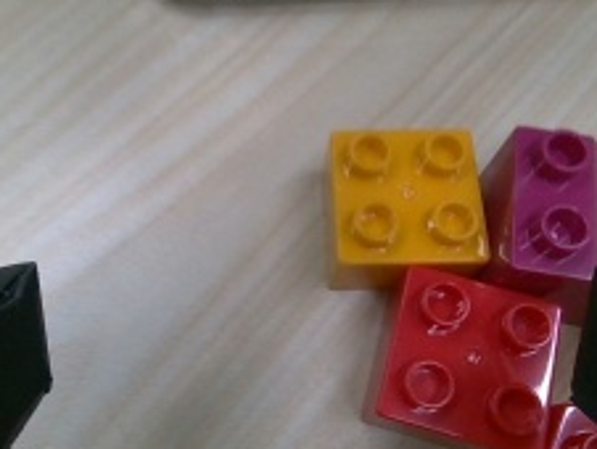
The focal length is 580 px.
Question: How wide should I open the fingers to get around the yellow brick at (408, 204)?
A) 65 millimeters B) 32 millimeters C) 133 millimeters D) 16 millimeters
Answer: B)

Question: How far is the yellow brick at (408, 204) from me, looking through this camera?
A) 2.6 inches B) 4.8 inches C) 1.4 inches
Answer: B)

